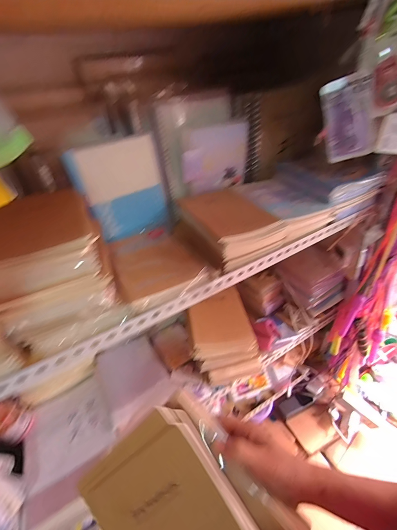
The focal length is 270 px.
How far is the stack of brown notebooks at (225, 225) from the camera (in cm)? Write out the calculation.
Endpoints: (209, 258), (282, 220)
True size ≈ 18.1 cm
Size in pixels = sqrt((282 - 209)^2 + (258 - 220)^2) = 82 px
Depth = focal length * true size / size in pixels = 270 * 18.1 / 82 = 59.6 cm
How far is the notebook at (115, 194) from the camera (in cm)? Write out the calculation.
Endpoints: (105, 143), (126, 238)
True size ≈ 20.5 cm
Size in pixels = sqrt((126 - 105)^2 + (238 - 143)^2) = 97 px
Depth = focal length * true size / size in pixels = 270 * 20.5 / 97 = 57.1 cm
